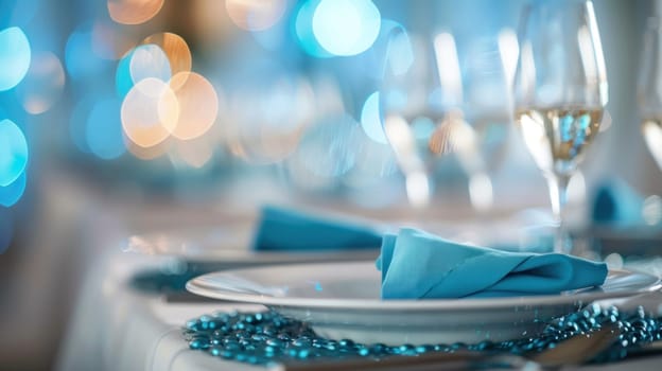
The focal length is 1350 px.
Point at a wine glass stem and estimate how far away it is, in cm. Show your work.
Location: (559, 212)
Edge pixels: (557, 175), (562, 252)
Size in the image = √((562 - 557)² + (252 - 175)²) = 77 px
Real size ≈ 5.7 cm
Depth = focal length × real size / size in the image = 1350 × 5.7 / 77 = 99.9 cm
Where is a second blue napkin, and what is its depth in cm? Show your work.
Location: (476, 269)
Edge pixels: (377, 263), (606, 276)
Size in the image = √((606 - 377)² + (276 - 263)²) = 229 px
Real size ≈ 14.1 cm
Depth = focal length × real size / size in the image = 1350 × 14.1 / 229 = 83.1 cm
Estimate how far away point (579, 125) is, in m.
0.97
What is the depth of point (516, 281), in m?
0.83
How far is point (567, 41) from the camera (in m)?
0.98
